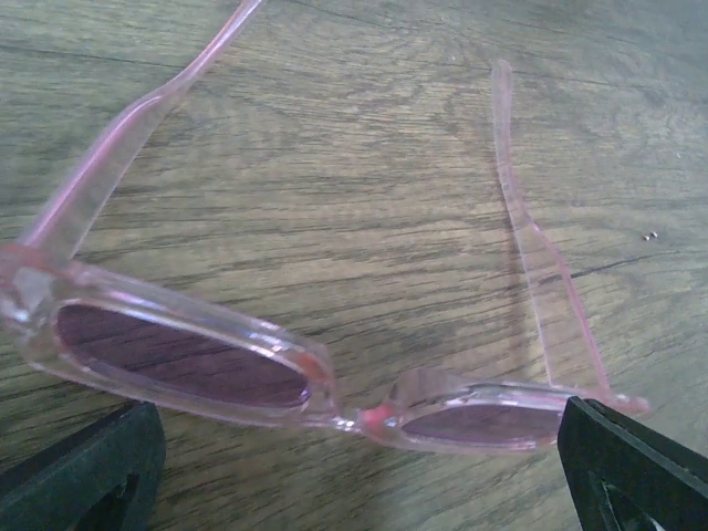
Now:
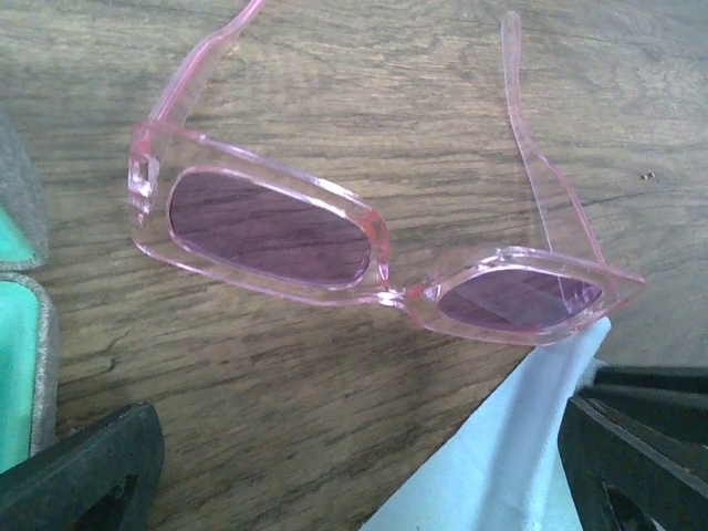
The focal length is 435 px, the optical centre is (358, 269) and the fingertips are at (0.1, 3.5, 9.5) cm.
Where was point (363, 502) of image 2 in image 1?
out of view
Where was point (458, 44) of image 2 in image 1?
[444, 92]
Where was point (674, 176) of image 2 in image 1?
[678, 235]
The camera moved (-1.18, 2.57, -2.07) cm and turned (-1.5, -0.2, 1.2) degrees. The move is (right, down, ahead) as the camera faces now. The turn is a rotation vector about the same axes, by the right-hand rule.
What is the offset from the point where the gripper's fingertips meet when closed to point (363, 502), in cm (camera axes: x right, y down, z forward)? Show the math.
Same point in image 1: out of view, so can't triangulate
Estimated depth: about 11.4 cm
Right of the camera = (x - centre x) * depth / focal length = (363 - 358) * 11.4 / 435 = 0.1 cm
Down from the camera = (y - centre y) * depth / focal length = (502 - 269) * 11.4 / 435 = 6.1 cm
Offset = (right, down, depth) - fingertips = (0.1, 6.1, 11.4) - (0.1, 3.5, 9.5) = (0.0, 2.6, 1.9) cm
Between the fingers? no
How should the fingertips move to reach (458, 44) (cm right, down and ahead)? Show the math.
Same point in image 1: (444, 92)
Lens distortion: small
Without the rotation = (444, 92) rotated by (1.5, 0.2, -1.2) degrees = (443, 77)
Parallax in y = 77 - 44 = 33 px
Pixels from centre = 77 - 269 = -192 px
Depth = (focal length * move down - pixels from centre * move ahead) / parallax = (435 * 2.57 - (-192) * (-2.07)) / 33 = (1117.95 - 397.44) / 33 = 720.51 / 33 = 21.8 cm
Right of the camera = (x - centre x) * depth / focal length = (458 - 358) * 21.8 / 435 = 5.0 cm
Down from the camera = (y - centre y) * depth / focal length = (44 - 269) * 21.8 / 435 = -11.3 cm
Offset = (right, down, depth) - fingertips = (5.0, -11.3, 21.8) - (0.1, 3.5, 9.5) = (4.9, -14.8, 12.3) cm
Between the fingers? no
